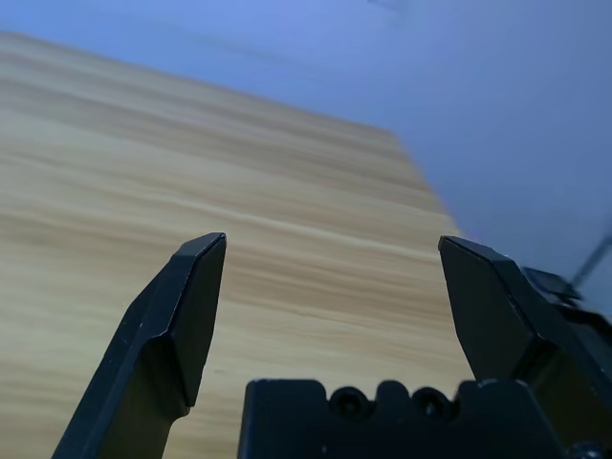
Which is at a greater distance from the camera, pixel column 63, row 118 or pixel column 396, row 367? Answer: pixel column 63, row 118
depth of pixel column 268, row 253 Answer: around 379 mm
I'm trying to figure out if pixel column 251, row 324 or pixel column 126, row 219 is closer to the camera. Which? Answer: pixel column 251, row 324
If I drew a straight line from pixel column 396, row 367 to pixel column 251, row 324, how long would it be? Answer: around 117 mm
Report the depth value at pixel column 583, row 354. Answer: around 75 mm
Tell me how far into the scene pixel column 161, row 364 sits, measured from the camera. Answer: around 81 mm
